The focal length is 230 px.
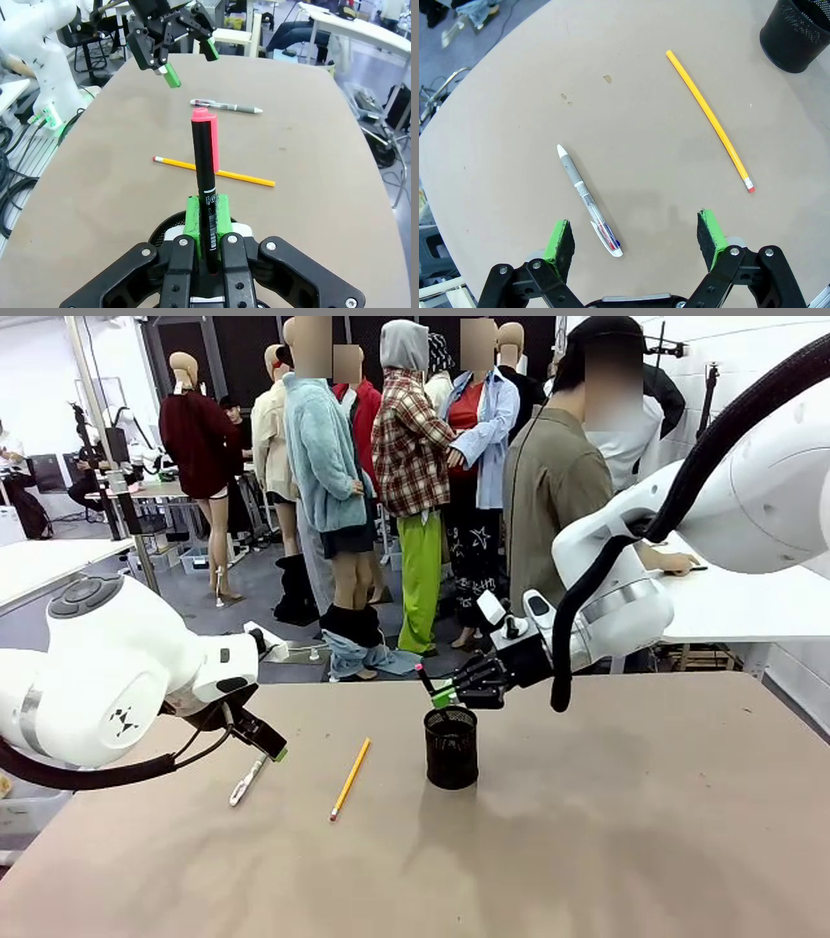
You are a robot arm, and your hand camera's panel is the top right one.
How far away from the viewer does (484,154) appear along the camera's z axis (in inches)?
11.39

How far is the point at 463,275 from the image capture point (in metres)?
0.278

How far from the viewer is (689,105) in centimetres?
25.0

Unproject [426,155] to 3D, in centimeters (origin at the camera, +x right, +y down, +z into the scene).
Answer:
(-36.1, -0.2, 31.6)

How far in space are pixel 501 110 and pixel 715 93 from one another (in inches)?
11.06

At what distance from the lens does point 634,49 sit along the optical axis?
26.8cm

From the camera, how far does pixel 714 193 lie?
23.5 centimetres

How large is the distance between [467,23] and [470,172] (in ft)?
6.956

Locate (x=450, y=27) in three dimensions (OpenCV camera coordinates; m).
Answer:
(-1.724, -1.282, 1.563)

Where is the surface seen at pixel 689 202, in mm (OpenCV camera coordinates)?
(70, 49, 239)

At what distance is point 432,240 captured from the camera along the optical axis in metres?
1.094

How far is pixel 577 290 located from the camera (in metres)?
0.248

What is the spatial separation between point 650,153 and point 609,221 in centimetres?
8.7

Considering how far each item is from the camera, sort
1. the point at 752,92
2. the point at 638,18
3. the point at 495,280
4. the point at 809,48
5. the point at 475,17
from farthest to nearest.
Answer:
the point at 475,17 > the point at 638,18 > the point at 752,92 > the point at 809,48 > the point at 495,280

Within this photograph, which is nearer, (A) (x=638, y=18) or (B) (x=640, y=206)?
(B) (x=640, y=206)

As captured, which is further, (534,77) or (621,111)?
(534,77)

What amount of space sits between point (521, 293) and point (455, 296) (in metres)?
1.063

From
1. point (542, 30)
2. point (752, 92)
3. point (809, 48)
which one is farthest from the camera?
point (542, 30)

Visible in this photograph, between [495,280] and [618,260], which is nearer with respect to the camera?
[495,280]

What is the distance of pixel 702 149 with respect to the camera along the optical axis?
0.242m

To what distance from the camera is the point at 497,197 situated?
27.8 centimetres

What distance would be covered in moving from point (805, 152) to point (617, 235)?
0.245m

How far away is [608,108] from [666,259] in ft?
0.597
